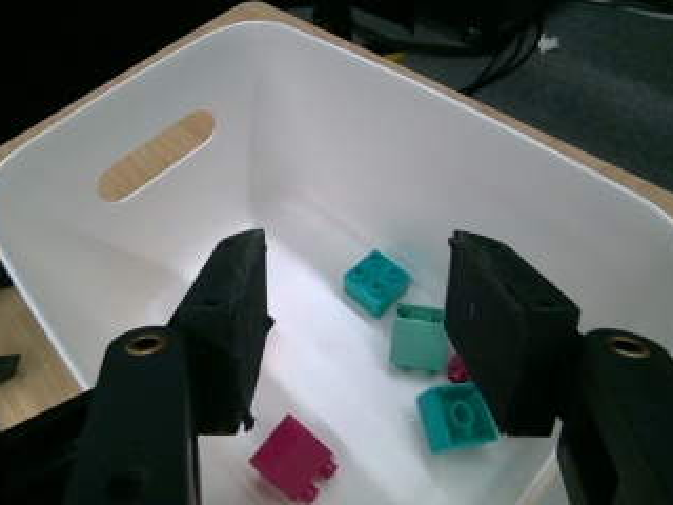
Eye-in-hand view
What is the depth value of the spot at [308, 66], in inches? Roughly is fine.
about 10 in
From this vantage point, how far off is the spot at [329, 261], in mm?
about 331 mm
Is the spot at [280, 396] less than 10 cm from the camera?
nope
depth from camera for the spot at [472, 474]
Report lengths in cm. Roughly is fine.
about 25 cm
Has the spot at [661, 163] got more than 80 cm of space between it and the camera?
yep
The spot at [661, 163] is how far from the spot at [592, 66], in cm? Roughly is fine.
about 41 cm
